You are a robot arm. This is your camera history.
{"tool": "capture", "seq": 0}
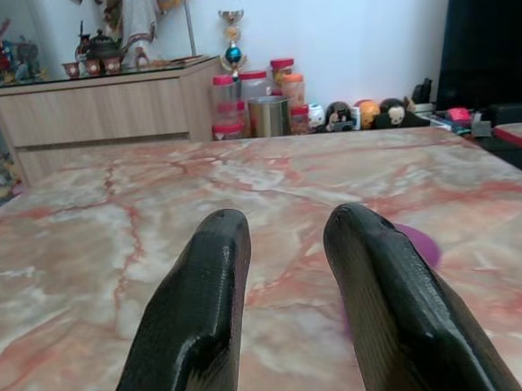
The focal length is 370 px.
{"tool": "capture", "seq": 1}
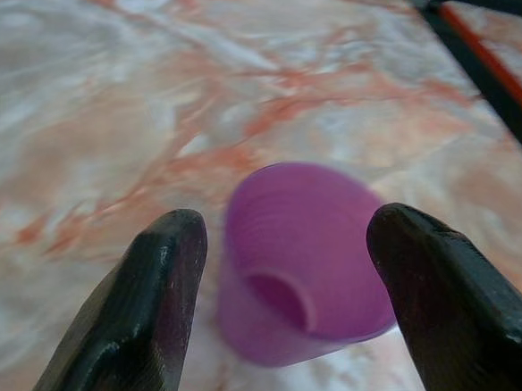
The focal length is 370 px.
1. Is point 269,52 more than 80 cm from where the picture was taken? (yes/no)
No.
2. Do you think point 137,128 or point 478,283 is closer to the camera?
Point 478,283.
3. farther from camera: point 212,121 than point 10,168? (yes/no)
Yes.
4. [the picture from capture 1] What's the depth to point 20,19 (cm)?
30.9 cm.
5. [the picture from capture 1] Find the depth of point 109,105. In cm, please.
26.9 cm.
